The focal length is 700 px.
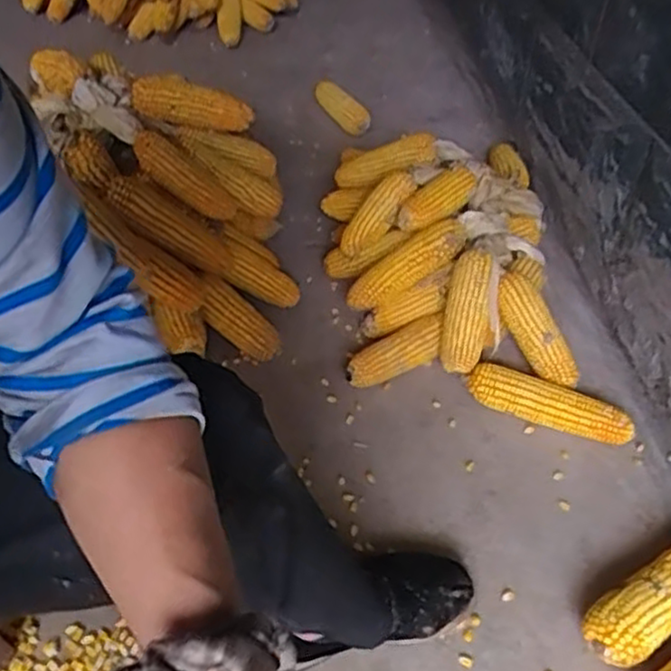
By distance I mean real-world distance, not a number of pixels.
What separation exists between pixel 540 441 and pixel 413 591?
0.293 meters

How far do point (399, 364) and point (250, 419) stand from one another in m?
0.572

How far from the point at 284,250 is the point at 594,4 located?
1.888ft

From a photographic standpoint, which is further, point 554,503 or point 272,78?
point 272,78

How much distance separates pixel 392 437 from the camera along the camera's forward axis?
91.2 centimetres

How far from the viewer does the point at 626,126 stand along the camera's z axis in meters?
0.885

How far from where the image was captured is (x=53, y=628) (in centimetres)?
74.1

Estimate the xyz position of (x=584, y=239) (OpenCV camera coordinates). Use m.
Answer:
(0.374, -0.145, 1.052)

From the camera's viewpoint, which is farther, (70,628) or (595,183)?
(595,183)

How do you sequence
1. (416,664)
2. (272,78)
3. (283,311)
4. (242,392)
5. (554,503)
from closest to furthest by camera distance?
(242,392)
(416,664)
(554,503)
(283,311)
(272,78)

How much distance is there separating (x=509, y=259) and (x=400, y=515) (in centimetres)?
42.4

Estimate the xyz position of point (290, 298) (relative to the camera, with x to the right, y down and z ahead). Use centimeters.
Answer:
(-6.7, -5.5, 104.8)

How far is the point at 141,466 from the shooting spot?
11.29 inches

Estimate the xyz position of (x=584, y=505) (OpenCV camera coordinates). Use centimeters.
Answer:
(29.4, 20.0, 82.8)

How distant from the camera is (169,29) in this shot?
5.782 ft

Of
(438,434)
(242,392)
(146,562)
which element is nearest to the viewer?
(146,562)

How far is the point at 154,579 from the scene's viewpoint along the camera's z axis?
27.0 cm

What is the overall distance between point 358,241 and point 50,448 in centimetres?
79.9

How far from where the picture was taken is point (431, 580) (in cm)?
71.6

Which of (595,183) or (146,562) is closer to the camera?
(146,562)

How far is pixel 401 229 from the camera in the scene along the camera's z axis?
3.404ft

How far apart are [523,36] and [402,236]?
1.370 feet

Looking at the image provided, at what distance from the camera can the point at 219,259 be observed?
3.061 feet
